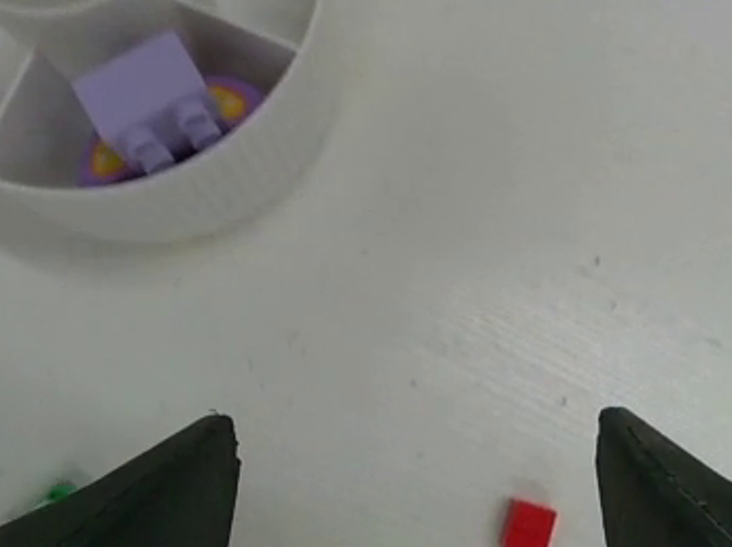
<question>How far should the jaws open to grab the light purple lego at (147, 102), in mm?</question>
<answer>31</answer>
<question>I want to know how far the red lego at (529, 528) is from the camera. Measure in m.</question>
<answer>0.313</answer>
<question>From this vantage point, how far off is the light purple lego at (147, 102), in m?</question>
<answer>0.225</answer>
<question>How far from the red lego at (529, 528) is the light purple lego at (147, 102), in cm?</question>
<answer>19.7</answer>
